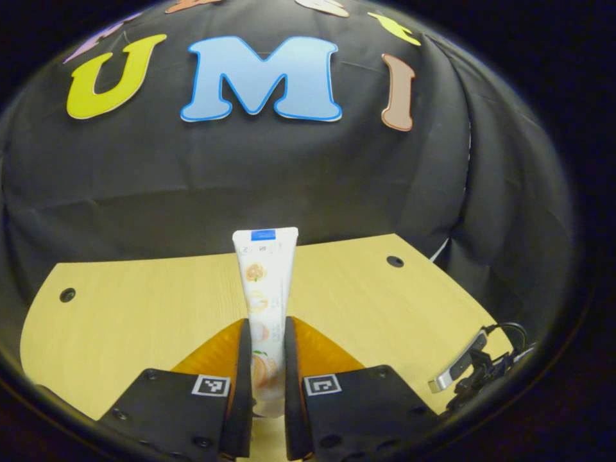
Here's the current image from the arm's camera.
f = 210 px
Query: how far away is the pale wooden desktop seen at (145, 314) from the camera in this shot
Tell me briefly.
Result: Depth: 10.9 inches.
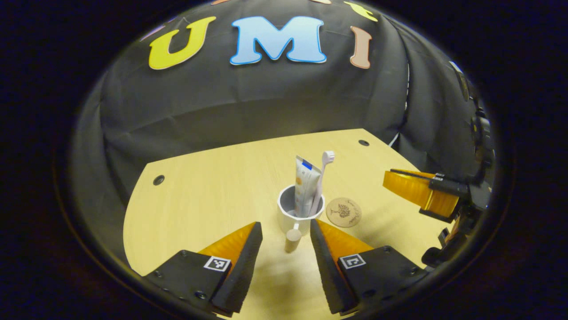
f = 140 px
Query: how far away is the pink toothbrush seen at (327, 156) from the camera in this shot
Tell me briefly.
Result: Depth: 7.9 inches.
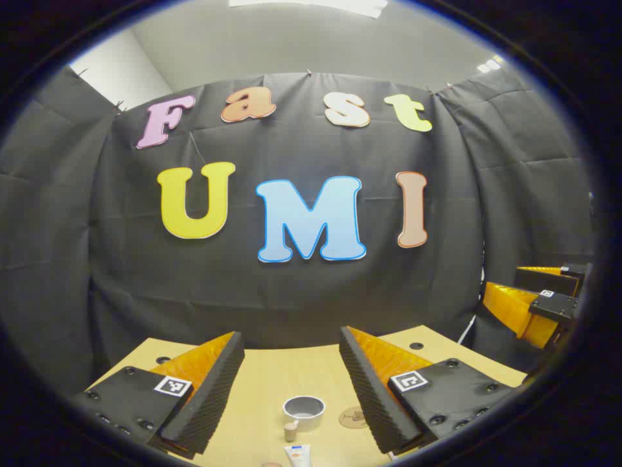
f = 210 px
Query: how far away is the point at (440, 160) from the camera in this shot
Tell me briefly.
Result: Depth: 30.2 inches.
